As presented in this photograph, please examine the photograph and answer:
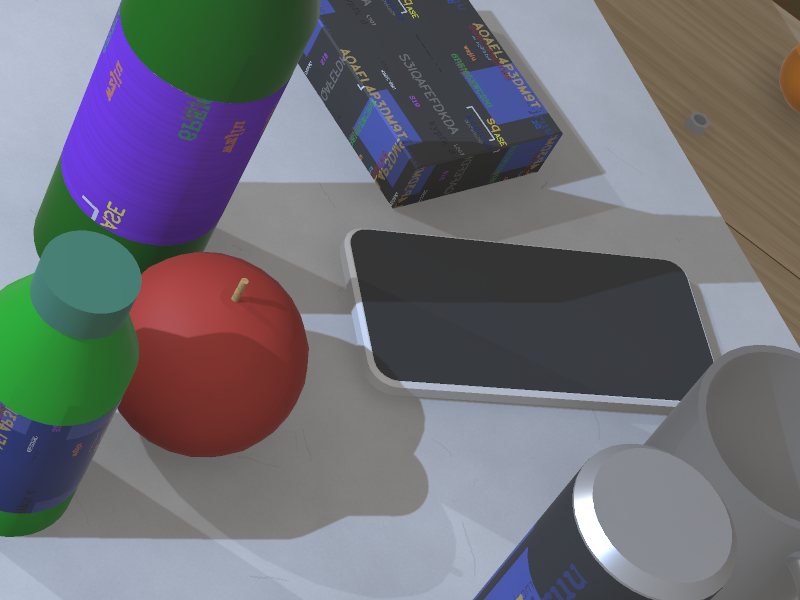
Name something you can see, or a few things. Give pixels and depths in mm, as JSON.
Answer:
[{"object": "box", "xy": [426, 96], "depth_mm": 831}, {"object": "phone", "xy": [522, 322], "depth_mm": 802}]

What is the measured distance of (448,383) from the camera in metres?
0.770

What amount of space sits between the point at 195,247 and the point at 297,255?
0.070 m

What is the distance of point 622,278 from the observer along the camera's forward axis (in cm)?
83.8

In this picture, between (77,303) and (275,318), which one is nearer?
(77,303)

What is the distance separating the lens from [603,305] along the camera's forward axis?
2.705ft

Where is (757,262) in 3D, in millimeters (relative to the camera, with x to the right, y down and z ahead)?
(388, -41, 2256)

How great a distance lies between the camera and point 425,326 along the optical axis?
782mm

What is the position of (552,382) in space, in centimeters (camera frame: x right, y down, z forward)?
(5.8, 3.1, 78.9)

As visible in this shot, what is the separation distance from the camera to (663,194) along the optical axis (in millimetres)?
890

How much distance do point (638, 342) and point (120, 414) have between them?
218 millimetres

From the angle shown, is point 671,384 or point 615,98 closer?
point 671,384

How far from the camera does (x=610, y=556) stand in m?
0.586

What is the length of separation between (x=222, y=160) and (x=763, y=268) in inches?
64.23

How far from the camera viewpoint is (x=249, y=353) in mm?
675

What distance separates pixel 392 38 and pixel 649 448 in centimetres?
28.5

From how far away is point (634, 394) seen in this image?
2.631 ft

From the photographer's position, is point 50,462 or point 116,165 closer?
point 50,462
